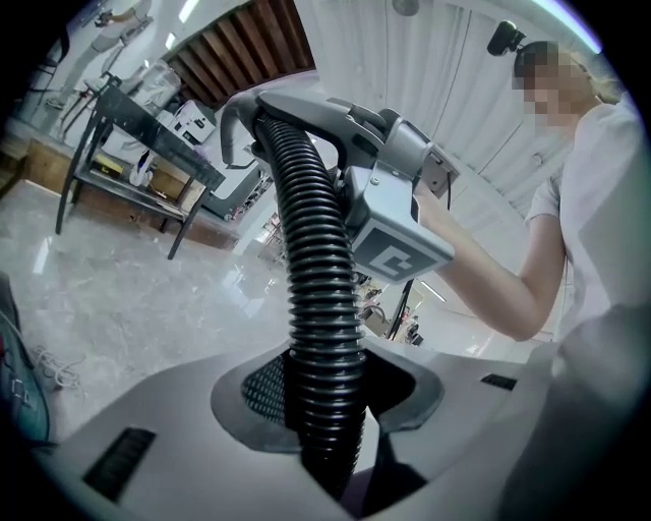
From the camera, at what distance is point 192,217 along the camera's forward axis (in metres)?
0.980

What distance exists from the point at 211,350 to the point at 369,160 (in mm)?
1139

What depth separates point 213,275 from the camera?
137.1cm

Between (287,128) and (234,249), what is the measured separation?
2.476 meters

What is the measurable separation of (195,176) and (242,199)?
59.19 inches

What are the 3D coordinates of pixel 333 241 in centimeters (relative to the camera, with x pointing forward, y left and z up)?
(8.7, -0.5, 1.2)

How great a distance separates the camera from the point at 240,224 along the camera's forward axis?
86.45 inches

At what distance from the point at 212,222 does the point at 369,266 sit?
2187 millimetres

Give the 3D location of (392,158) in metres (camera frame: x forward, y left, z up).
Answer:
(0.105, -0.054, 0.084)

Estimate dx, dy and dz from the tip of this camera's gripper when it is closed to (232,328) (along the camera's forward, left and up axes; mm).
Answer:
(921, 720, -453)

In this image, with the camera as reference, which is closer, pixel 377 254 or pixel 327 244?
pixel 327 244

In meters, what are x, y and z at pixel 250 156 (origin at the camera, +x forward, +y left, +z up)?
(1.808, 1.053, 1.515)

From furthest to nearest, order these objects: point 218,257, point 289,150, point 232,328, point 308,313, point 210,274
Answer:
point 218,257
point 210,274
point 232,328
point 289,150
point 308,313

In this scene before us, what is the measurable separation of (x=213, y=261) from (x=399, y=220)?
6.576ft

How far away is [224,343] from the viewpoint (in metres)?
0.854

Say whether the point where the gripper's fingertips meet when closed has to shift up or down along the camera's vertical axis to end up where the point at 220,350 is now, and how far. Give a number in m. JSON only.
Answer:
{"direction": "down", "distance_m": 0.504}

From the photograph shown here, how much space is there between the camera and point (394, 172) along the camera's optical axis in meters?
0.104

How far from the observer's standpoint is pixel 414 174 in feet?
0.345

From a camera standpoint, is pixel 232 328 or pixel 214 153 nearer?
pixel 232 328

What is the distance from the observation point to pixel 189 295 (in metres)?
0.923

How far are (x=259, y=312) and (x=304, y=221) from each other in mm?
1657

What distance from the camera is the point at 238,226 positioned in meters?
2.197

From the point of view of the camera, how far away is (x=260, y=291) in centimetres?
192.1

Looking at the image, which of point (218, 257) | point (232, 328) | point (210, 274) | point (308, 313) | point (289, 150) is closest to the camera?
point (308, 313)

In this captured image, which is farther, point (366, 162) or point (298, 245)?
point (366, 162)

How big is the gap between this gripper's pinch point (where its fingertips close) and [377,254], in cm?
6.8

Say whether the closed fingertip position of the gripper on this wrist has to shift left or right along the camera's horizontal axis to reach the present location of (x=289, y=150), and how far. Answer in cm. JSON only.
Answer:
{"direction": "left", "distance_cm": 3.4}
